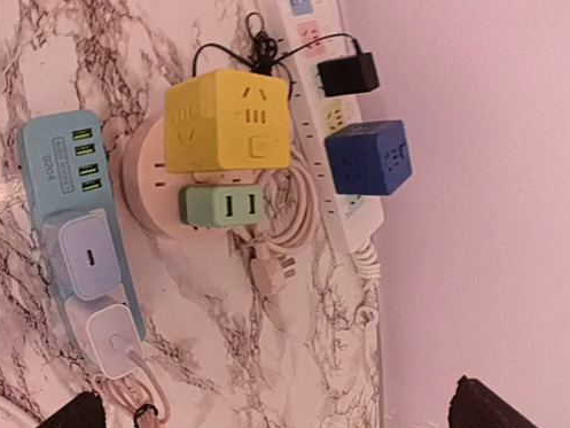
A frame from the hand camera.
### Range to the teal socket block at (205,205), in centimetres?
24.3 cm

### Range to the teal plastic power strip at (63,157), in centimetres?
20.8 cm

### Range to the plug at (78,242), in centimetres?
18.0 cm

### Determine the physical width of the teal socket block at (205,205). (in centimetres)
2.5 cm

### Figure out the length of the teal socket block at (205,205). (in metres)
0.056 m

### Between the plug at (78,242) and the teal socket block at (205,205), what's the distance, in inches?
3.4 in

